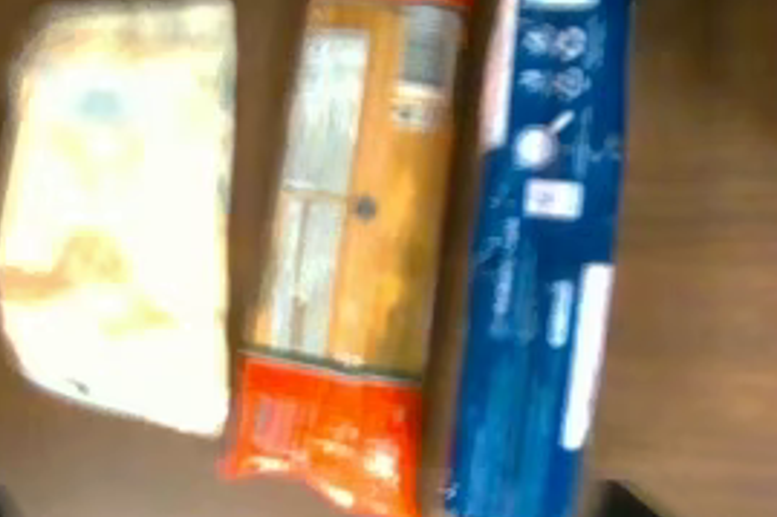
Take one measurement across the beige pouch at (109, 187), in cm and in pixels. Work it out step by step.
True span: about 23.0 cm
Edges: (105, 409), (113, 2)
Span in pixels = sqrt((113 - 105)^2 + (409 - 2)^2) = 407 px
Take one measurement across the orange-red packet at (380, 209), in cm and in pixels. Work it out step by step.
True span: about 8.0 cm
Edges: (278, 198), (439, 216)
Span in pixels = sqrt((439 - 278)^2 + (216 - 198)^2) = 162 px
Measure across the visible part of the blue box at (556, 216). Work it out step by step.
True span: about 5.7 cm
Edges: (477, 209), (615, 222)
Span in pixels = sqrt((615 - 477)^2 + (222 - 209)^2) = 139 px
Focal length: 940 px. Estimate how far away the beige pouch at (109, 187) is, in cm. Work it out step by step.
Depth = focal length * true span / span in pixels = 940 * 23.0 / 407 = 53.1 cm
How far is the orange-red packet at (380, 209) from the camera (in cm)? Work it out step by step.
Depth = focal length * true span / span in pixels = 940 * 8.0 / 162 = 46.4 cm
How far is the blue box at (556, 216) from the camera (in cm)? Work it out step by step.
Depth = focal length * true span / span in pixels = 940 * 5.7 / 139 = 38.5 cm
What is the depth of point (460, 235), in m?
0.466
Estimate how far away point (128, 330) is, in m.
0.486
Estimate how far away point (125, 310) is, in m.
0.489
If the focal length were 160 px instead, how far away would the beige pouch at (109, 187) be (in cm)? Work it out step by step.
Depth = focal length * true span / span in pixels = 160 * 23.0 / 407 = 9.0 cm
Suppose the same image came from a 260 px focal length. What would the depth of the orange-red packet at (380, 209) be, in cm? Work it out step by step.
Depth = focal length * true span / span in pixels = 260 * 8.0 / 162 = 12.8 cm
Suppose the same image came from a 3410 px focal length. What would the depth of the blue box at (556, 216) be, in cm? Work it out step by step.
Depth = focal length * true span / span in pixels = 3410 * 5.7 / 139 = 139.8 cm
